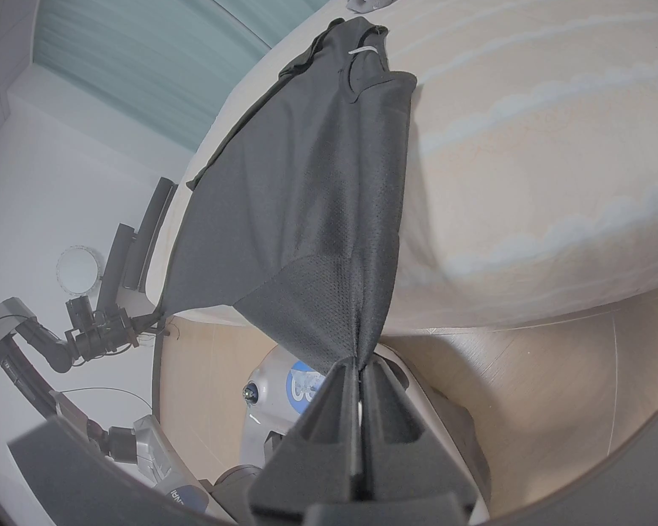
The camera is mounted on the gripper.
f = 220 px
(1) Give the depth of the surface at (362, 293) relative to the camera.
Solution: around 0.110m
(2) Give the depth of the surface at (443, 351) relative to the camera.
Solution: around 0.420m
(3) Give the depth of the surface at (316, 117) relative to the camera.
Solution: around 0.196m
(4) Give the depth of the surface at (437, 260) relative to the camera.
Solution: around 0.109m
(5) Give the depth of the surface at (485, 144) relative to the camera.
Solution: around 0.088m
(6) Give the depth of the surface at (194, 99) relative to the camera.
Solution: around 1.549m
